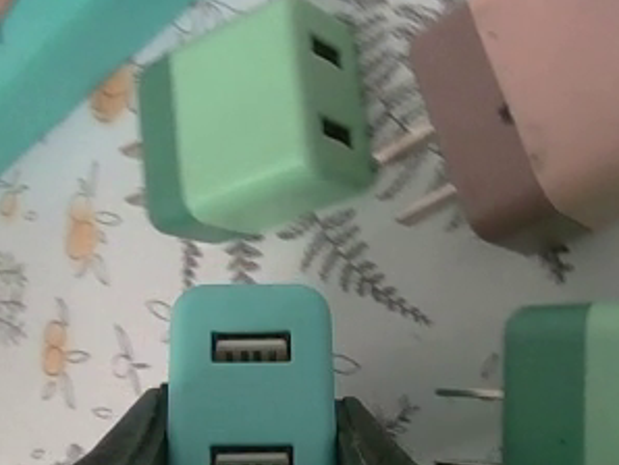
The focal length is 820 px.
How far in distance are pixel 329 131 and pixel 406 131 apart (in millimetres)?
16

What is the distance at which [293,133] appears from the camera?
6.30 inches

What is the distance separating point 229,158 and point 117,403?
8.7cm

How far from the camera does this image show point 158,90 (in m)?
0.183

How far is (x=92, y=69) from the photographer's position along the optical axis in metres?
0.229

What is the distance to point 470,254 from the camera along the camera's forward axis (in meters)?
0.161

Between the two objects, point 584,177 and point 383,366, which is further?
point 383,366

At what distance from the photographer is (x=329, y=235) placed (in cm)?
18.3

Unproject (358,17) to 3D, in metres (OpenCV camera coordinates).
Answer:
(0.011, -0.047, 0.187)

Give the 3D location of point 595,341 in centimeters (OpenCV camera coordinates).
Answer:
(4.1, 1.6, 11.7)

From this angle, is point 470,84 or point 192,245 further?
point 192,245

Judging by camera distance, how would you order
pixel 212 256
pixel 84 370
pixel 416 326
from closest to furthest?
pixel 416 326 → pixel 212 256 → pixel 84 370

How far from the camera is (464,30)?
0.455 ft

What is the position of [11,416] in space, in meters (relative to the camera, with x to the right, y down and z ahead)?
(-0.094, 0.058, 0.248)

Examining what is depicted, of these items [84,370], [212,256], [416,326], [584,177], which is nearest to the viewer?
[584,177]

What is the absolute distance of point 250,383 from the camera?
0.402 feet

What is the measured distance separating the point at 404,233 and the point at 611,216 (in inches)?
1.78

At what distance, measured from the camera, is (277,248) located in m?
0.191

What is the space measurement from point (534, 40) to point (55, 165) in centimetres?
16.5

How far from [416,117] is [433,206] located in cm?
2.1

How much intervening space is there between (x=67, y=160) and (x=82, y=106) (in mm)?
17

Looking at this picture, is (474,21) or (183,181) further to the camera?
(183,181)

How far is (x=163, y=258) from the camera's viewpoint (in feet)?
0.704
